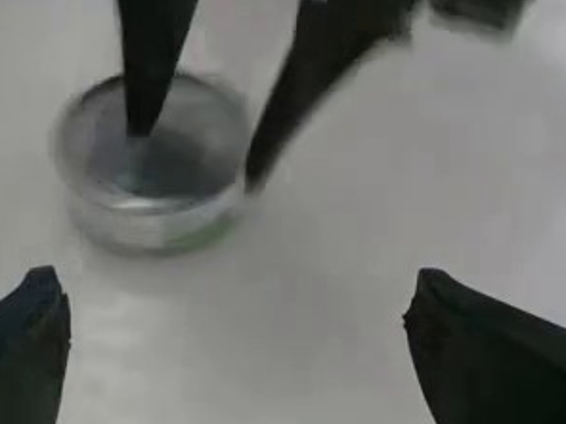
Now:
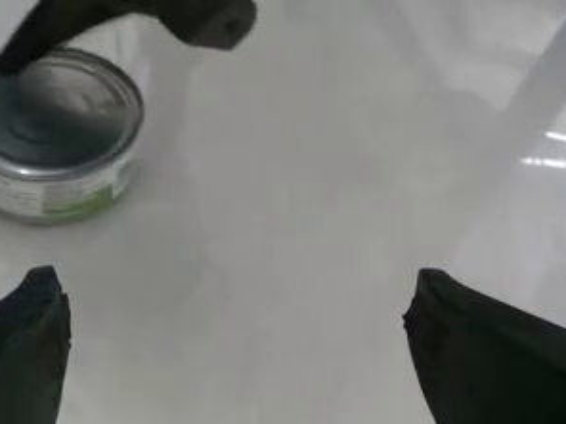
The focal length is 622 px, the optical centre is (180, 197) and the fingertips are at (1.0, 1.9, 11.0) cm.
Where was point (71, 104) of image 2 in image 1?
[188, 133]
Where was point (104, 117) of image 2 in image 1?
[222, 143]
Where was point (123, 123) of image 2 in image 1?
[240, 147]
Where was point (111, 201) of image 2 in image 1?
[229, 225]
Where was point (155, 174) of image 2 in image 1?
[272, 192]
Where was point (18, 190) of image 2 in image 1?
[135, 223]
